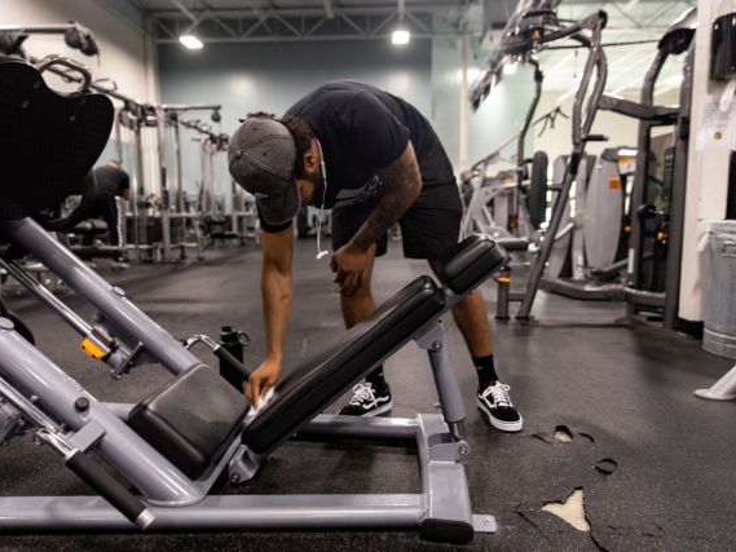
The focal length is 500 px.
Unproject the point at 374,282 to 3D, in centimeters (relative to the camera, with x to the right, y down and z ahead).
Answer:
(6, 6, 459)

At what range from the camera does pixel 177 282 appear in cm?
463

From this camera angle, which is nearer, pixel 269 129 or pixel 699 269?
pixel 269 129

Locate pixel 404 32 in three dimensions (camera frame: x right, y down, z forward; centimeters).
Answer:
(65, -437, 899)

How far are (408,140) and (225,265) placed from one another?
509 centimetres

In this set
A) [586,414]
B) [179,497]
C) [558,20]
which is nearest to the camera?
[179,497]

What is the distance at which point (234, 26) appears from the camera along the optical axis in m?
10.4

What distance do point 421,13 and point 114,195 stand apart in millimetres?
8024

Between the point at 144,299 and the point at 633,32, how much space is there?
34.0 ft

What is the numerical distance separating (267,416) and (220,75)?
11.1 m

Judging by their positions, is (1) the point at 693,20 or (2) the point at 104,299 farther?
(1) the point at 693,20

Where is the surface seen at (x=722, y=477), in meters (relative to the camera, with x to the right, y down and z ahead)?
(0.88, 0.50, 1.26)

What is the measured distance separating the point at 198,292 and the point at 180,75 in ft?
27.7

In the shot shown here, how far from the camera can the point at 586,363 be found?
7.34 ft

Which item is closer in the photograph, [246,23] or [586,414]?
[586,414]

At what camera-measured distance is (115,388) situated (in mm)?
1855

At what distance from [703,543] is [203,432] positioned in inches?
39.9

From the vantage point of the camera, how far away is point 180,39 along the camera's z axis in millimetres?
9327

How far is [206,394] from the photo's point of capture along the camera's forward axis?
3.60 feet

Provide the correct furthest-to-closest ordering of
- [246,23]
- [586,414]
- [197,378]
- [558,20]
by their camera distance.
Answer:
[246,23] → [558,20] → [586,414] → [197,378]

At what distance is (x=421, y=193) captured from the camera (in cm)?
154

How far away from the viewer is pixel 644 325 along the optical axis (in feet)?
9.74

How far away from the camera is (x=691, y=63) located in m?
2.60
